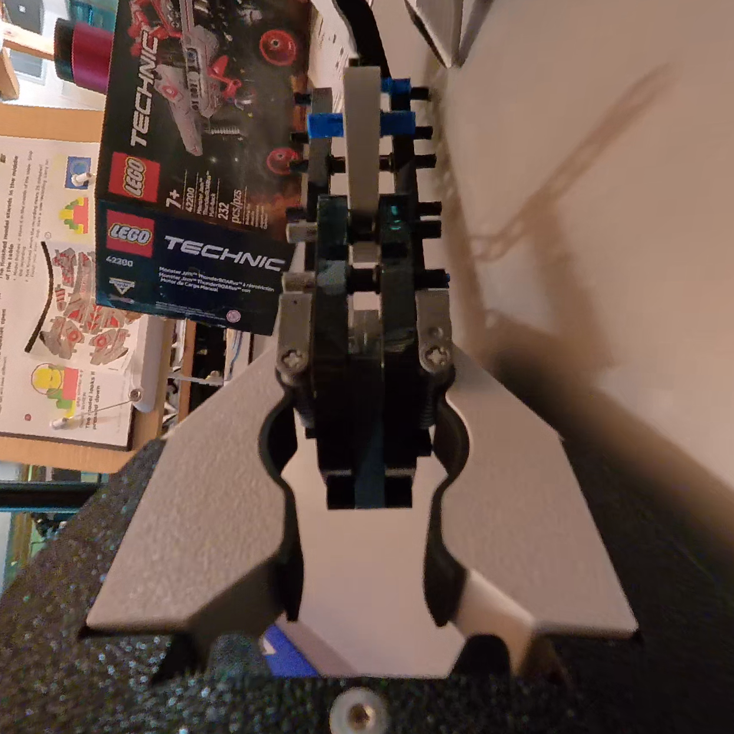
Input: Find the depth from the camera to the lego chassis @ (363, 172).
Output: Roughly 119 millimetres from the viewpoint.
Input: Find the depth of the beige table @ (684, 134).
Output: Roughly 100 millimetres from the viewpoint.
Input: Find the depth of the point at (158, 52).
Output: Roughly 355 millimetres from the viewpoint.
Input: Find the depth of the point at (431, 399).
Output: Roughly 109 millimetres from the viewpoint.
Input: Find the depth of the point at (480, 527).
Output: Roughly 75 millimetres from the viewpoint.
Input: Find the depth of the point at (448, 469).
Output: Roughly 108 millimetres from the viewpoint.
